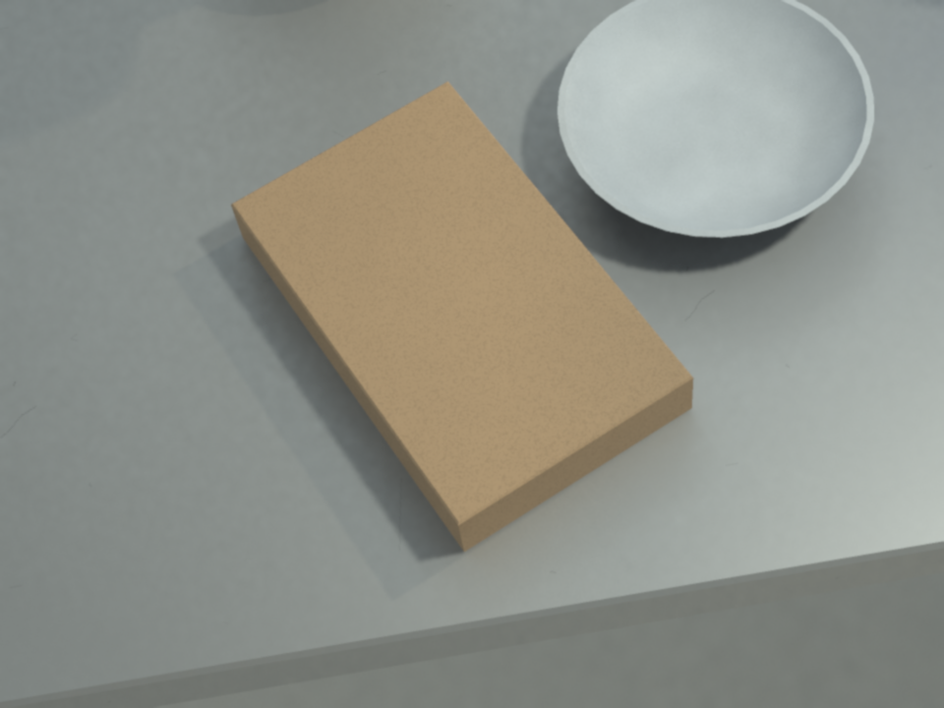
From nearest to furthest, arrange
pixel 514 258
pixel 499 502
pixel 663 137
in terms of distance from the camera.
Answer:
pixel 499 502 < pixel 514 258 < pixel 663 137

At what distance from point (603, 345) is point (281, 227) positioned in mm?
143

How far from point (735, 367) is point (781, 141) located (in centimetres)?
11.0

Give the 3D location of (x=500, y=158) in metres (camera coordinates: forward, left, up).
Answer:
(0.739, -0.012, 0.081)

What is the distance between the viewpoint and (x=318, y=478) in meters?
0.705

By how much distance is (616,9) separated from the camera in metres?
0.807

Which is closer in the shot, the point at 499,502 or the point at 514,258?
the point at 499,502

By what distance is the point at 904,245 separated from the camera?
2.408ft

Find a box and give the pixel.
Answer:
(462, 313)

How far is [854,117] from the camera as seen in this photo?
0.743m

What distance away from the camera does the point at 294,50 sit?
31.92 inches

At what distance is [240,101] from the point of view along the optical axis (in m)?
0.799

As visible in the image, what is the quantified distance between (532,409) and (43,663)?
20.9 cm

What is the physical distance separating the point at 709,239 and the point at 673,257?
0.017 metres

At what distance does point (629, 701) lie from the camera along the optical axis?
1447mm

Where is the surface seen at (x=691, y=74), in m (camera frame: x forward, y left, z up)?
(0.780, -0.096, 0.122)

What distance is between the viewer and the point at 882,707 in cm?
142.7

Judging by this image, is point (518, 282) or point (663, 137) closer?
point (518, 282)
